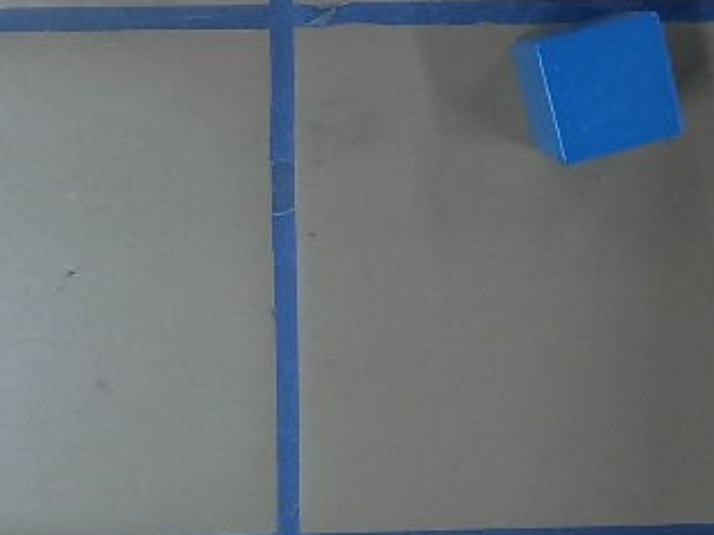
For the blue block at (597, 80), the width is 5.8 centimetres.
